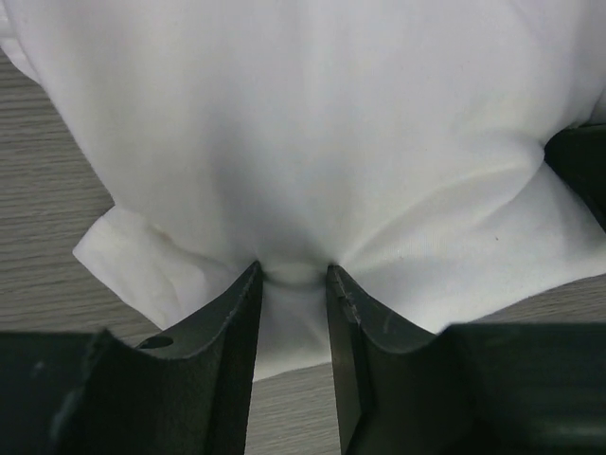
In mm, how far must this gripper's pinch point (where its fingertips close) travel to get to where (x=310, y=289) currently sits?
10

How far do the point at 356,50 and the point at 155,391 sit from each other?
12.0cm

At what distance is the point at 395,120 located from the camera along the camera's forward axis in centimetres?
13.6

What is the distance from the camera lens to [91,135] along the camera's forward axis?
0.406 feet

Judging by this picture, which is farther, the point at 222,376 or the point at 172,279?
the point at 172,279

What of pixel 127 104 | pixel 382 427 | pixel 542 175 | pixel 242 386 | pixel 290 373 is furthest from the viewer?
pixel 290 373

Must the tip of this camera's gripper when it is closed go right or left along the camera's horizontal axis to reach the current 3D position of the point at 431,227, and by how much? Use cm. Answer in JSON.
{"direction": "right", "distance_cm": 5.5}

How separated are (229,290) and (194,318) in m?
0.02

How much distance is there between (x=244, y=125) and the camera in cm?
12.9

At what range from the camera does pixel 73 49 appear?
11.5 cm

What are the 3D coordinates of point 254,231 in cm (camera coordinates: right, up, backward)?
(-1.9, -0.1, -14.2)

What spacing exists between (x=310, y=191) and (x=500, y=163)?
77 mm

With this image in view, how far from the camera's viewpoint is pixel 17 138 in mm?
125

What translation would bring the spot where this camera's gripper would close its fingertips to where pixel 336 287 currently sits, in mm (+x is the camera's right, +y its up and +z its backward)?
(14, 0, 29)

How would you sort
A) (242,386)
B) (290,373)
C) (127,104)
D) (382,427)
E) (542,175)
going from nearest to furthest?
(382,427)
(242,386)
(127,104)
(542,175)
(290,373)

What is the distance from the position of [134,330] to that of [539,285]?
178mm

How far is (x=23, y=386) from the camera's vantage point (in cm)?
3.1

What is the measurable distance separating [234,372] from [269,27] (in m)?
0.10

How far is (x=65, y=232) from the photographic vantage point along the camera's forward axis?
5.42 inches

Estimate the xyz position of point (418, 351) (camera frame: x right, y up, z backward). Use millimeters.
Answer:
(13, -14, -42)

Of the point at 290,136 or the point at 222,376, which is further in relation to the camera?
the point at 290,136

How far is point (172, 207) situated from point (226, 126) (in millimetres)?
35

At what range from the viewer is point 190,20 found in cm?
11.6

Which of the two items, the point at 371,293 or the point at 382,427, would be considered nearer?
the point at 382,427

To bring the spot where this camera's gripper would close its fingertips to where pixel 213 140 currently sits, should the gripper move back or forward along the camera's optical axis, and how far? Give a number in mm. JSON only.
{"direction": "back", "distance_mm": 20}

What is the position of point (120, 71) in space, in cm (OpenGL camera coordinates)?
(-5.9, 5.1, -12.0)

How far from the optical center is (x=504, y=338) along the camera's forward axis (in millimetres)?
34
